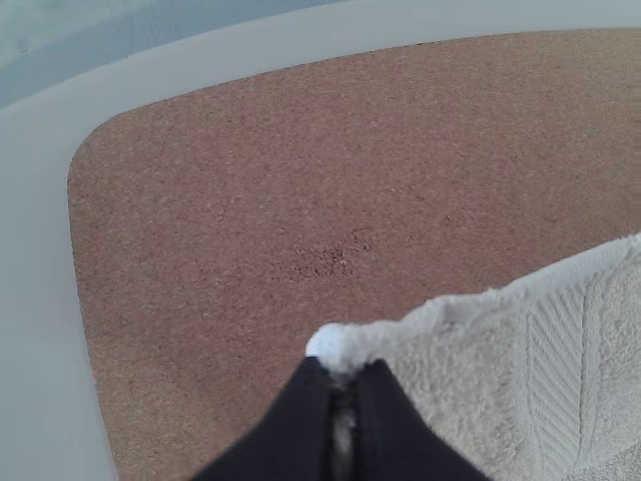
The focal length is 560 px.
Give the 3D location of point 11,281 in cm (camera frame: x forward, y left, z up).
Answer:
(25.5, 18.7, -1.7)

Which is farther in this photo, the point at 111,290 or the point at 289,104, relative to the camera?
the point at 289,104

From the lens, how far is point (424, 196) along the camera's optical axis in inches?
11.00

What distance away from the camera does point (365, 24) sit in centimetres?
31.9

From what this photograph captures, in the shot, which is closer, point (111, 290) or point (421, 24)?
point (111, 290)

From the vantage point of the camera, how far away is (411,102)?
29.8 centimetres

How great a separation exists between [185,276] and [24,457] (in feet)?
0.457

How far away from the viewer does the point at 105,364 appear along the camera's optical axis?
9.56 inches

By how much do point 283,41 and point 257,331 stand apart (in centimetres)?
17.4

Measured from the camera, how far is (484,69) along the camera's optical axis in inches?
12.22

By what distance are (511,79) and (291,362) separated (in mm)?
209

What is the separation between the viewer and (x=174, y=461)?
0.754 ft

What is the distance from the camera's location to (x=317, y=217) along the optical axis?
0.272 metres

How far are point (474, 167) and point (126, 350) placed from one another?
202 millimetres

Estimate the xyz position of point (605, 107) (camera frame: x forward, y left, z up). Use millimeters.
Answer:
(309, -168, 92)

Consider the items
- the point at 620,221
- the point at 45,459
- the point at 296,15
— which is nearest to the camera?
the point at 45,459

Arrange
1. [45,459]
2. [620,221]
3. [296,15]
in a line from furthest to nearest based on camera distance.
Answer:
[296,15] > [620,221] > [45,459]

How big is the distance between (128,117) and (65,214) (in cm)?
6.7

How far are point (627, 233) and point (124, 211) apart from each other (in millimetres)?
278

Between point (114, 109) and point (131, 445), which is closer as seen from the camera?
point (131, 445)

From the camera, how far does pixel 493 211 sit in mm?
279

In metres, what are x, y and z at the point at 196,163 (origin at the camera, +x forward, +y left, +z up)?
(0.279, 0.078, 0.045)

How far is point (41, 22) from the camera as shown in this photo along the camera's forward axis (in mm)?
517
